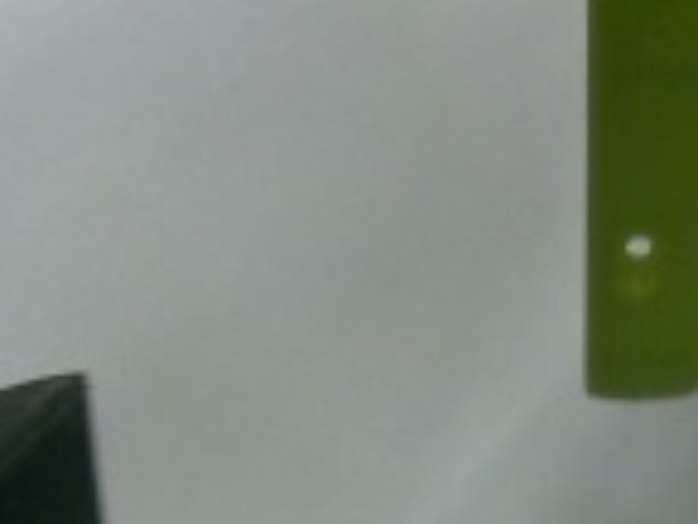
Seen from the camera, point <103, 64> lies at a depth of 10.3 inches.
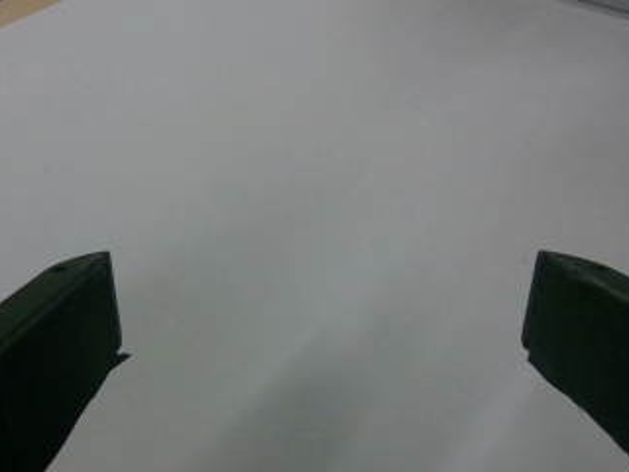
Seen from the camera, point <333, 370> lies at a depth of 5.9 inches.
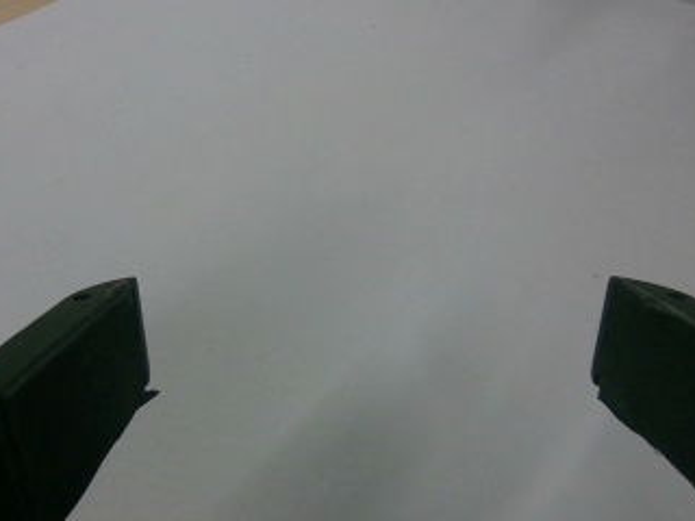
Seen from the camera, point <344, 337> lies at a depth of 6.3 inches.
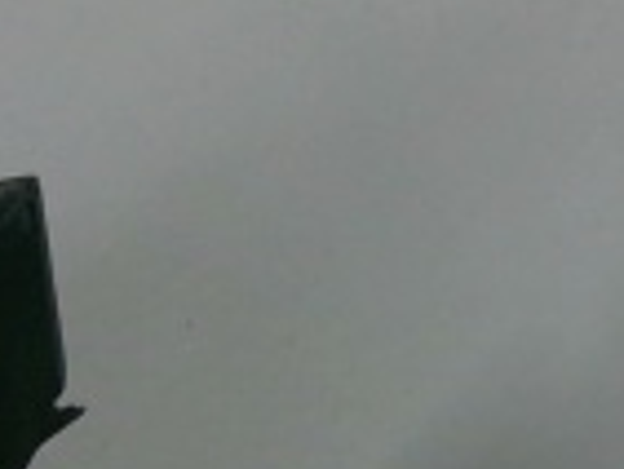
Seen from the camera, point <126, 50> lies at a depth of 7.9 inches.
